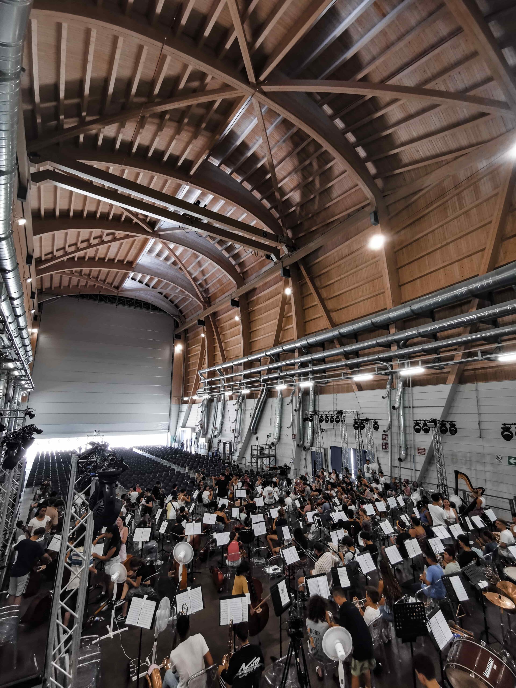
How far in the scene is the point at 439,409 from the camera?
528 inches

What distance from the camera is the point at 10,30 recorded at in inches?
106

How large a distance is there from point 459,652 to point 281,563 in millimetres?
5715

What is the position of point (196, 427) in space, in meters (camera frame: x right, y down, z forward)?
(-6.56, 8.83, 34.03)

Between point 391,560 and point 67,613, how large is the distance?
605cm

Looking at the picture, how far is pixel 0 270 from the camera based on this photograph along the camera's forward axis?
830 centimetres

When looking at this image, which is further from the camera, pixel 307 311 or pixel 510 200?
pixel 307 311

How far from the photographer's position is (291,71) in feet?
40.5

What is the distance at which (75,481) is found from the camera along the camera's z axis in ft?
17.8

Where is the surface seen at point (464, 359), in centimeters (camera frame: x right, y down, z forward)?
(782, 60, 1216)

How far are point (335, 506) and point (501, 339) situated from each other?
28.2 feet

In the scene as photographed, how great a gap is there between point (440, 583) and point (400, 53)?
15.4m

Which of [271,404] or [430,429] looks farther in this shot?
[271,404]

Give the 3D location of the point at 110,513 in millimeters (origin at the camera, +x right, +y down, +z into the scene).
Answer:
(-2736, 3161, 5980)

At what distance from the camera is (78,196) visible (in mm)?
17812

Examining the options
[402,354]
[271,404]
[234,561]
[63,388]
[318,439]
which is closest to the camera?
[234,561]

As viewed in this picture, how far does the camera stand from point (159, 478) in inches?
674

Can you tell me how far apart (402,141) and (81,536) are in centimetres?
1694

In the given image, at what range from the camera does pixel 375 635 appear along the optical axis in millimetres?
5484

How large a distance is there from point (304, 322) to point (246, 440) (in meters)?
10.4

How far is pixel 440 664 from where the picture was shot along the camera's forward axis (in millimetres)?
4355

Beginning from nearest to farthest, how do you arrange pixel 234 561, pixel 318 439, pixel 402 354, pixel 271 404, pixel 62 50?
1. pixel 234 561
2. pixel 62 50
3. pixel 402 354
4. pixel 318 439
5. pixel 271 404

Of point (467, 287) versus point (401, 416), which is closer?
point (467, 287)
